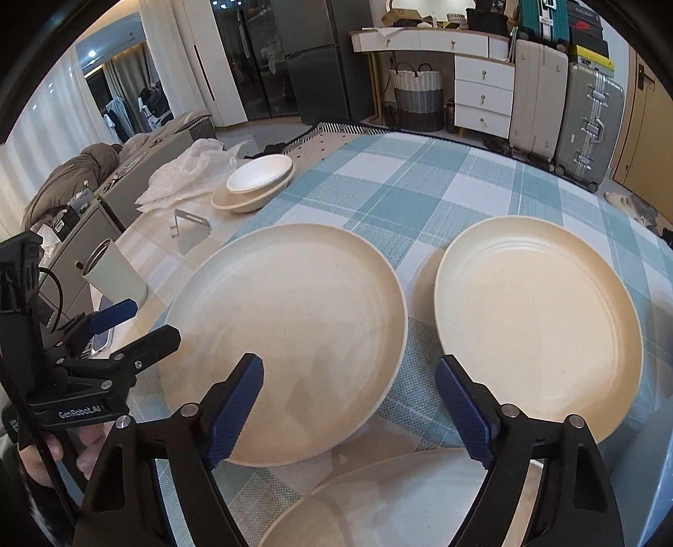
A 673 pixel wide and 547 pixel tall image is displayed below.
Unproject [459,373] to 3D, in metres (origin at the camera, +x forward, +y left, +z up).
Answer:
(0.090, -0.043, -0.032)

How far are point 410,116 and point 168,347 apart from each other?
1.976 meters

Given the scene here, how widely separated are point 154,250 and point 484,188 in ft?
2.292

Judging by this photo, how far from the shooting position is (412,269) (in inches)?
9.11

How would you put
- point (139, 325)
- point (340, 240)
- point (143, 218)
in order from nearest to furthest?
point (340, 240) < point (139, 325) < point (143, 218)

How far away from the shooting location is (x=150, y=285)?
0.426 meters

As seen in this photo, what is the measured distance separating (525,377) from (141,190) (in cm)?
130.7

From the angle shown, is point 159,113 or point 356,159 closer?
point 356,159

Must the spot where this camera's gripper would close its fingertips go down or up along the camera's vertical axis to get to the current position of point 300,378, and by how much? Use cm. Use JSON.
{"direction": "down", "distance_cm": 2.9}

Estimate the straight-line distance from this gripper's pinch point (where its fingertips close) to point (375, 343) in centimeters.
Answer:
6.0

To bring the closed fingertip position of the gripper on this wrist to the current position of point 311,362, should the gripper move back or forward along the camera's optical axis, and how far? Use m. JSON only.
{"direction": "forward", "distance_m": 0.060}

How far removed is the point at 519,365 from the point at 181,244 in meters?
0.621

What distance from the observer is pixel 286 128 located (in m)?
2.098

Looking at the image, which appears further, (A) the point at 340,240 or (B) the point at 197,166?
(B) the point at 197,166

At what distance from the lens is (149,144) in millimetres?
1005

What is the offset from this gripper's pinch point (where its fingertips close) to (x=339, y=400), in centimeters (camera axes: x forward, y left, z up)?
(3.7, 0.6, -3.8)

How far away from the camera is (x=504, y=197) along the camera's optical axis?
0.277m

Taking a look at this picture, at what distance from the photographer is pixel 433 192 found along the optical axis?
29.8 cm

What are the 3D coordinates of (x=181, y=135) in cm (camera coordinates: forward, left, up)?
(82.5, 75.0, 70.5)

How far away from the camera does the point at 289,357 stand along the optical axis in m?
0.195

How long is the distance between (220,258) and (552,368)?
0.327m

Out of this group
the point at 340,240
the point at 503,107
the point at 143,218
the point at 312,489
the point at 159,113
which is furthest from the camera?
the point at 159,113

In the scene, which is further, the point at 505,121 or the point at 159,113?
the point at 159,113

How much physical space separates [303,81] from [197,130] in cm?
107.1

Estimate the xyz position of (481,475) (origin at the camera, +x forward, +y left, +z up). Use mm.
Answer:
(106, -78, -106)

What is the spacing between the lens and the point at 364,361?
18.1 cm

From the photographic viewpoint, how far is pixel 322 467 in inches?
5.75
